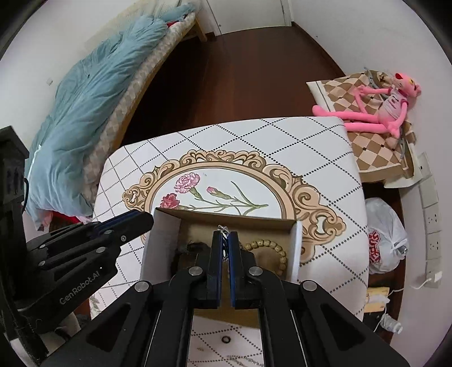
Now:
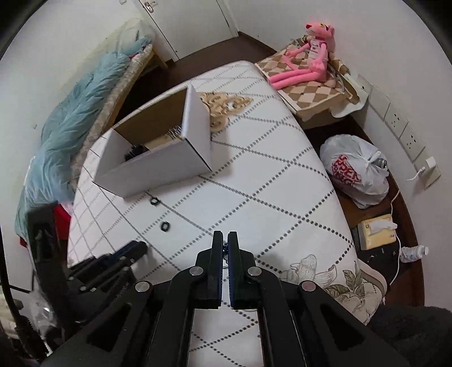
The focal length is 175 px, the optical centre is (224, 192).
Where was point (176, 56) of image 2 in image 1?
[218, 30]
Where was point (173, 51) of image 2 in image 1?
[216, 24]
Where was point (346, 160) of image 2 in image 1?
[377, 241]
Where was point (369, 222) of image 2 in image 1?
[370, 293]
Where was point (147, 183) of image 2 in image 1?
hidden
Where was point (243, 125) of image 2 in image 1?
[326, 265]
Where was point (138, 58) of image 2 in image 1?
[178, 27]
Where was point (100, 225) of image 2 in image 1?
hidden
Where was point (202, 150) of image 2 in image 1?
hidden
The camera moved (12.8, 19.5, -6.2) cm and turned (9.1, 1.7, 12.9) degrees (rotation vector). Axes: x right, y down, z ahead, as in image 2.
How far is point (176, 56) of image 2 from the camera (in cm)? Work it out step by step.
Same point in image 1: (218, 30)
Lens distortion: too large to triangulate
Estimated depth ≈ 173.0 cm
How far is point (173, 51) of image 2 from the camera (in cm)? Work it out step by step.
Same point in image 1: (216, 24)
Lens distortion: too large to triangulate
Estimated depth ≈ 165.3 cm
